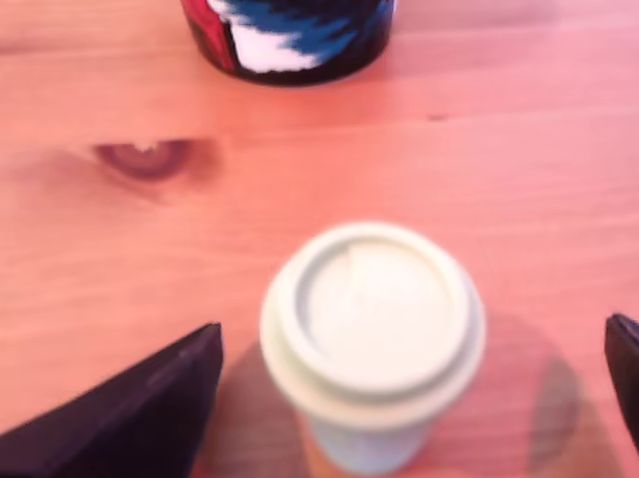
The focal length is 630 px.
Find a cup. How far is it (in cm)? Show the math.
Location: (373, 326)
Opposite edges: (305, 420), (434, 246)
Apparent size = sqrt((434 - 305)^2 + (420 - 246)^2) = 217 px
True size ≈ 3.5 cm
Distance from the camera = focal length * true size / apparent size = 630 * 3.5 / 217 = 10.2 cm
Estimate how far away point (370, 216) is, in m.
0.170
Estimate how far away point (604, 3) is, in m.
0.248
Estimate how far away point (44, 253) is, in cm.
15.8
